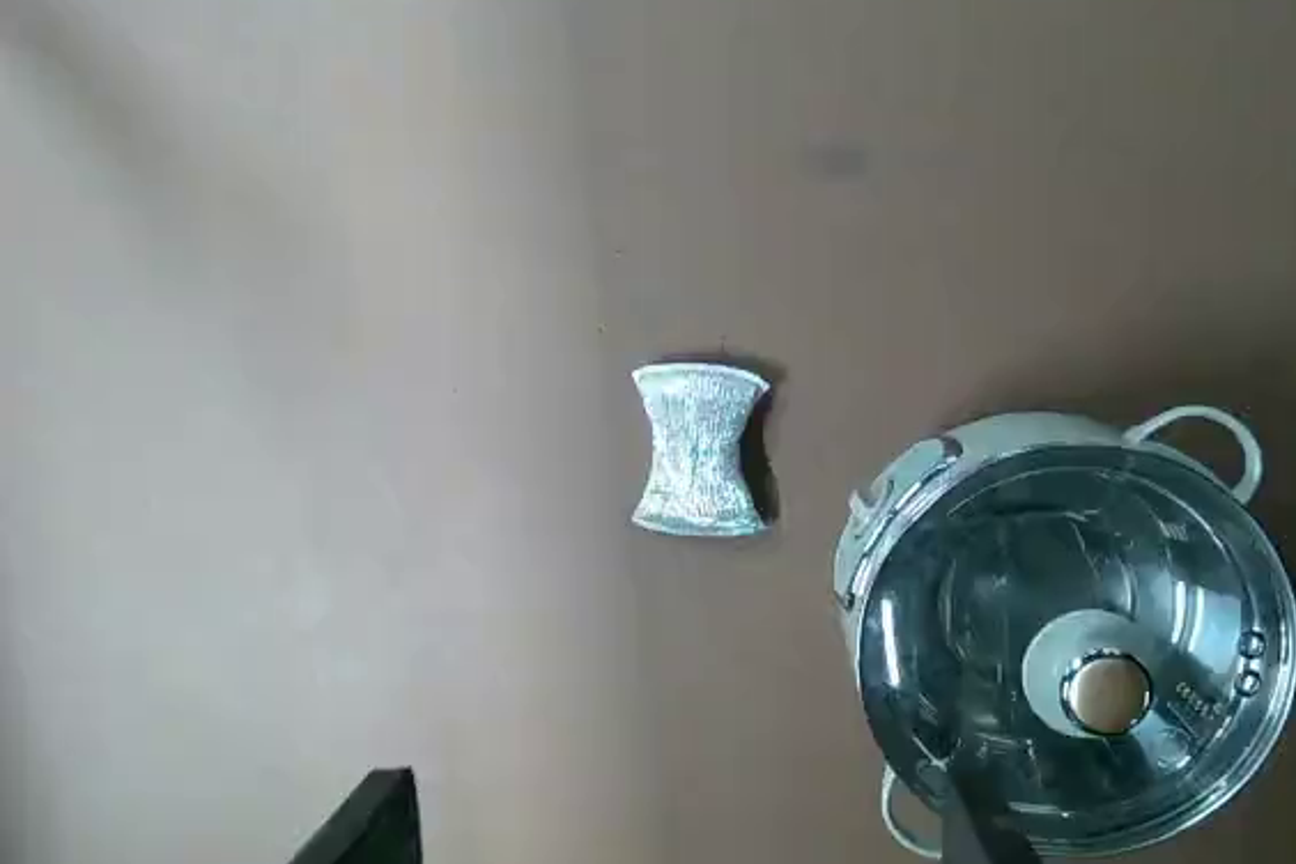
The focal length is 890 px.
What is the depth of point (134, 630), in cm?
68.4
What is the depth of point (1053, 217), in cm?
58.2
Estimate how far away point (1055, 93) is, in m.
0.571
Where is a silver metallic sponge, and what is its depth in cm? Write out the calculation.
Location: (697, 403)
Endpoints: (700, 364), (700, 534)
Apparent size = 534 - 364 = 170 px
Actual size: about 11.8 cm
Distance from the camera = focal length * actual size / apparent size = 890 * 11.8 / 170 = 61.8 cm
